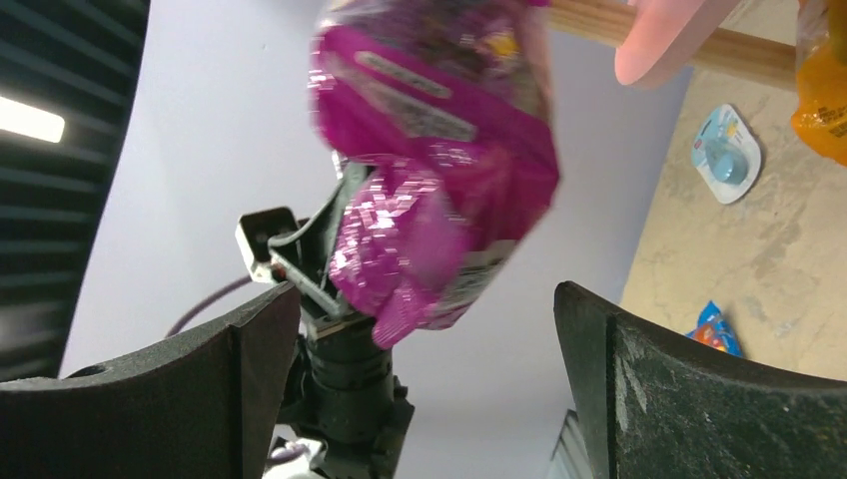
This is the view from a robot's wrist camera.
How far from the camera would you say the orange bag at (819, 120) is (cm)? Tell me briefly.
The camera is separated from the orange bag at (819, 120) by 25.3 cm.
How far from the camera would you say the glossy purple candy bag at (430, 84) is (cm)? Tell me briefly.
The camera is separated from the glossy purple candy bag at (430, 84) by 13.7 cm.
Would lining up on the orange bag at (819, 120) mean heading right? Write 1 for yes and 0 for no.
1
